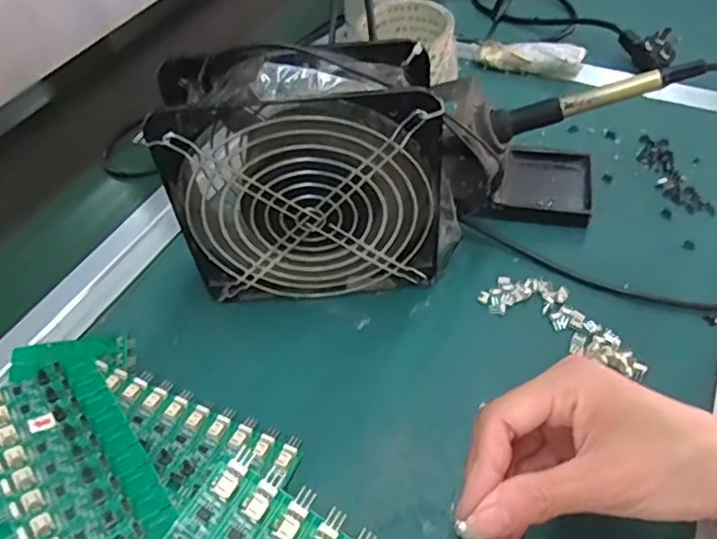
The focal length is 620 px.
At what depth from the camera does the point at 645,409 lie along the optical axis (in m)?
0.244

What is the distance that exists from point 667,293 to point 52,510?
1.201ft

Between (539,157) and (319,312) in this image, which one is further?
(539,157)

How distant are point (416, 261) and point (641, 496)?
199mm

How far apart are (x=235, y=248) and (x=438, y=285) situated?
133mm

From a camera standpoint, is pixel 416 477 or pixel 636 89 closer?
pixel 416 477

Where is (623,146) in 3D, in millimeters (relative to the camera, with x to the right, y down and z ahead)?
(216, -100, 491)

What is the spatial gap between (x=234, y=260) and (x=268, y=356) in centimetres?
6.4

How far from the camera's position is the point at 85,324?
0.407 metres

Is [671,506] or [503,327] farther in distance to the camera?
[503,327]

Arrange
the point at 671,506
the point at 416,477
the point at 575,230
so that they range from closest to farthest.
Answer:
the point at 671,506 < the point at 416,477 < the point at 575,230

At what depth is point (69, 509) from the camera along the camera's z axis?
29.6cm

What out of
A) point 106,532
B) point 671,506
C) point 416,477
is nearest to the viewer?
point 671,506

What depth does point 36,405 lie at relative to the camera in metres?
0.337

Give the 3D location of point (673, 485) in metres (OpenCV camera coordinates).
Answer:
(0.123, 0.084, 0.235)

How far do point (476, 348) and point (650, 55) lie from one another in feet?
1.150

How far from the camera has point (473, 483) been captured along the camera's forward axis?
24.7 cm

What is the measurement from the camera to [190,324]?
402mm

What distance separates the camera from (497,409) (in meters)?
0.262

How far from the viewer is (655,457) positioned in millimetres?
237

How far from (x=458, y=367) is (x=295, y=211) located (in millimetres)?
133

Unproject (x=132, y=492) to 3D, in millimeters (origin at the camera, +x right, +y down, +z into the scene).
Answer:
(-108, 107, 303)

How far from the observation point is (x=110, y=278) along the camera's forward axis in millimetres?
433
